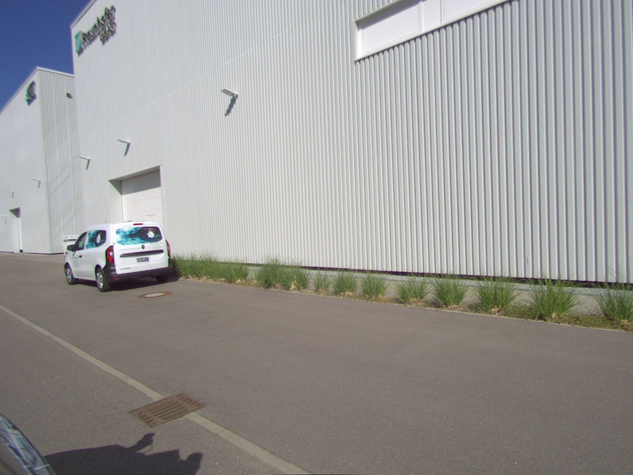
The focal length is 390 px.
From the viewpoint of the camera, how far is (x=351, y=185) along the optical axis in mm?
10653

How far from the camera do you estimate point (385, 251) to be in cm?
1003

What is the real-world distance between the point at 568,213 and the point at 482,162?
190 centimetres

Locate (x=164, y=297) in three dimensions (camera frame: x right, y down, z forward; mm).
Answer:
(-3639, 1386, 9549)

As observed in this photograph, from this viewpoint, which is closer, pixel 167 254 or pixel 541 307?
pixel 541 307

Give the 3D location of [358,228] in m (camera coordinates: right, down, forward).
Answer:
(1.13, -0.23, 10.59)

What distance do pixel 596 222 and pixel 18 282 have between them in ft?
59.5

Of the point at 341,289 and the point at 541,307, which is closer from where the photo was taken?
the point at 541,307

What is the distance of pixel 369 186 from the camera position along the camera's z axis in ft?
33.8

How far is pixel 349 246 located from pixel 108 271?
6297 mm

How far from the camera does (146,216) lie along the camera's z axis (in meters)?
20.8

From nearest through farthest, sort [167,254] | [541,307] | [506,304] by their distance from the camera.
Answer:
1. [541,307]
2. [506,304]
3. [167,254]

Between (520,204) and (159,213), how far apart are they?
1687 cm

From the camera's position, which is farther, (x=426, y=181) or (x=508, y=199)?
(x=426, y=181)

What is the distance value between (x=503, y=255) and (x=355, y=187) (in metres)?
4.09

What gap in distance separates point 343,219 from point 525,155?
4784 millimetres

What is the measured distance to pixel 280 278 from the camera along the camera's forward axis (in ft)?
30.1

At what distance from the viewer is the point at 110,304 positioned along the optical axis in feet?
29.0

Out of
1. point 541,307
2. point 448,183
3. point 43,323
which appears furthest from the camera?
point 448,183

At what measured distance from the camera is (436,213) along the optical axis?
355 inches

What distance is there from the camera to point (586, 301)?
18.1 feet

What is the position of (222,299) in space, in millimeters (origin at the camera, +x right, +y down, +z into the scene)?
(-2016, 1298, 8563)

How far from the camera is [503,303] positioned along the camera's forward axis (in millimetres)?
5840
